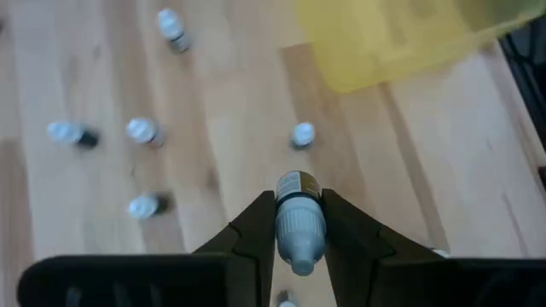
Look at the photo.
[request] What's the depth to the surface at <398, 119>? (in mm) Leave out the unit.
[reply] 275
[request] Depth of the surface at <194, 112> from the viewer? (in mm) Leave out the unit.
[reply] 269
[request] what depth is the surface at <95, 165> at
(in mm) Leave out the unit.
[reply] 257
